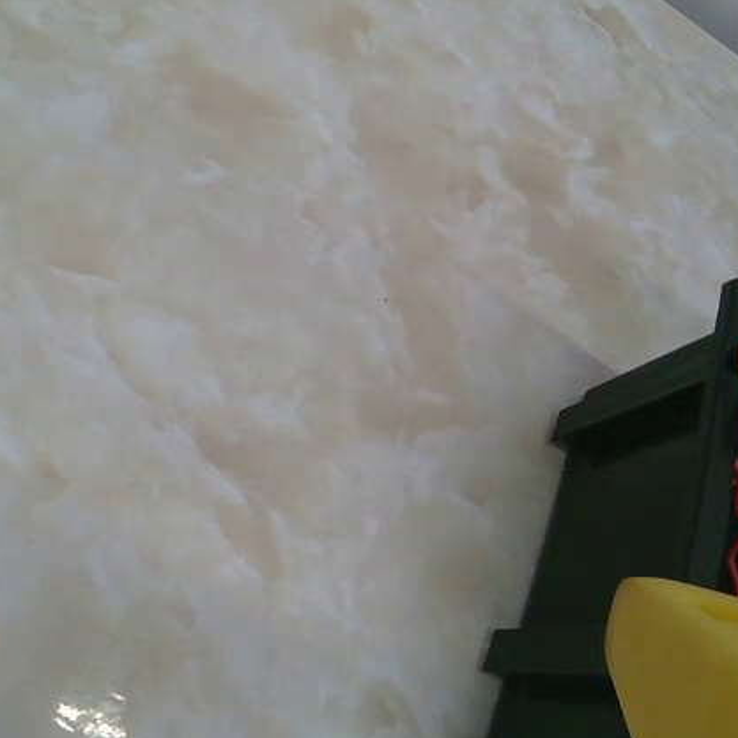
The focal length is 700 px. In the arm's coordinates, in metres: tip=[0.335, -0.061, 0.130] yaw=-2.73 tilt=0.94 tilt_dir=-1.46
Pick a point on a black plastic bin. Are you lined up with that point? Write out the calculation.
Black plastic bin: pixel (632, 492)
Spot straight below the gripper: (134, 639)
Offset right in the picture ~ 0.142 m
Offset up in the picture ~ 0.045 m
Picture right, in the arm's axes = (cos(yaw), sin(yaw)) = (cos(-2.73), sin(-2.73)) = (-0.916, -0.400)
Picture up, in the arm's axes = (-sin(yaw), cos(yaw)) = (0.400, -0.916)
Move = offset right * picture right + offset up * picture up = 0.142 * (-0.916, -0.400) + 0.045 * (0.400, -0.916) = (-0.112, -0.098) m
Target = tip + move = (0.335, -0.061) + (-0.112, -0.098) = (0.223, -0.159) m
Length of the move = sqrt((-0.112)**2 + (-0.098)**2) = 0.149 m
Lined up (within 0.02 m)? 0.149 >= 0.02, so no
